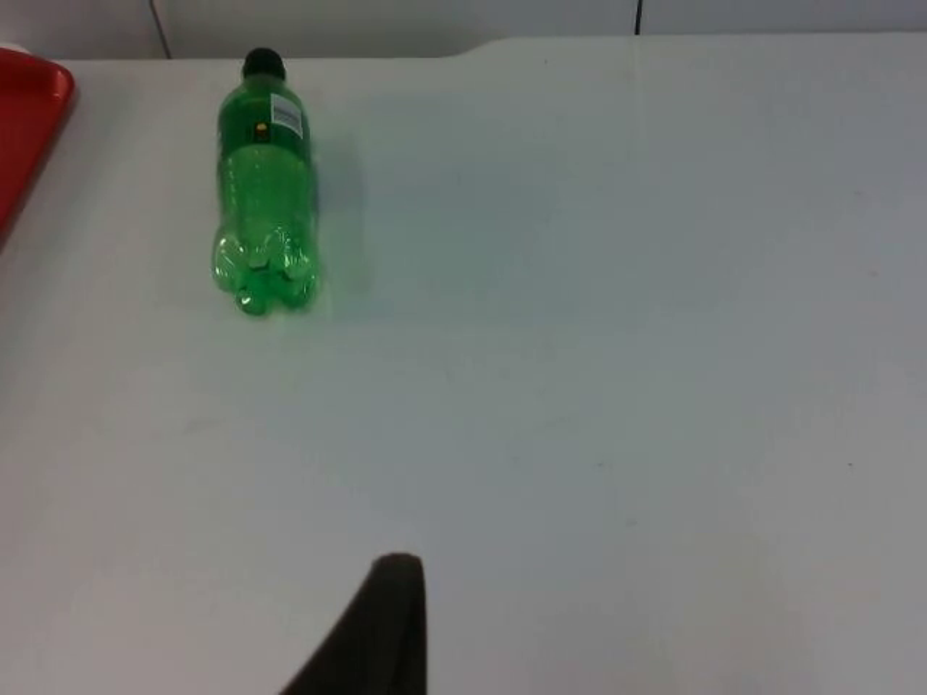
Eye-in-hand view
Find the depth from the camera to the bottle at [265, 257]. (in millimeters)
513 mm
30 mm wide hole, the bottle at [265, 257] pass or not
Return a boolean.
False
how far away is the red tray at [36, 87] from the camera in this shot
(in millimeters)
698 mm
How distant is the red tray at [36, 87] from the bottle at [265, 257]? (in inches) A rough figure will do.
13 in
